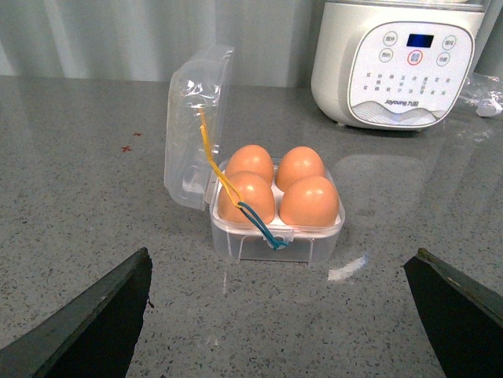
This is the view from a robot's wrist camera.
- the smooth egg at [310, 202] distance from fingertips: 0.117 meters
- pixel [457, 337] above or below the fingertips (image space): Below
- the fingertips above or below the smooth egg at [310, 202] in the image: Below
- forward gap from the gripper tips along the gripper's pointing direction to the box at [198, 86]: 0.093 meters
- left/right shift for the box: Left 0.036 meters
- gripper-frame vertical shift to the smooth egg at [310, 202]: Down 0.043 meters
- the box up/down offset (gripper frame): Up 0.036 meters
